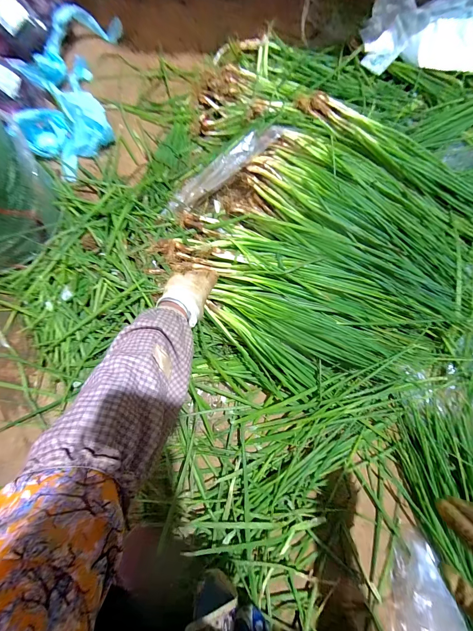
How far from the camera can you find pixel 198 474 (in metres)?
0.485

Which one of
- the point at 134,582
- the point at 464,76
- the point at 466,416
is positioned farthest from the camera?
the point at 464,76

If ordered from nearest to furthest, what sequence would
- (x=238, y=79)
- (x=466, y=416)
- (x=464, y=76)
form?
(x=466, y=416)
(x=238, y=79)
(x=464, y=76)

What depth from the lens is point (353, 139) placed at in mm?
565

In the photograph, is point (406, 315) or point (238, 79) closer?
point (406, 315)

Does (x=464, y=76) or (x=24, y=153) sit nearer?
(x=24, y=153)

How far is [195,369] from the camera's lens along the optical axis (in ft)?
1.706

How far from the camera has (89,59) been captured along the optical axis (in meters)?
0.718

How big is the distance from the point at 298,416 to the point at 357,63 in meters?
0.953

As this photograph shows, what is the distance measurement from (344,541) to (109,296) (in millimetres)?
649

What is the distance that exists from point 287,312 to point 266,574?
45.8cm

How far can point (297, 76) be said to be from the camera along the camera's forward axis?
0.698 m

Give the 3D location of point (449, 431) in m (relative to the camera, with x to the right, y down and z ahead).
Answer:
(0.421, 0.228, 0.514)

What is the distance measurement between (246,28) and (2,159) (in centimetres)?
80.0

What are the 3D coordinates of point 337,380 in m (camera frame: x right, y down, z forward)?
(0.197, 0.126, 0.507)

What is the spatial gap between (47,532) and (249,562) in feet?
1.388

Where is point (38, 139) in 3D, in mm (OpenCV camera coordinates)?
(-466, -414, 615)

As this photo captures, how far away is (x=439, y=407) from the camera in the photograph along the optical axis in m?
0.527

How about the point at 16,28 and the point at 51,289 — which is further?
the point at 16,28

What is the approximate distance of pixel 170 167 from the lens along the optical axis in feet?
2.114

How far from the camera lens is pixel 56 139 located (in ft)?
2.064

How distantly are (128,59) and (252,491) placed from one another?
1128mm

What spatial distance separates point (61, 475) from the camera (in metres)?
0.193
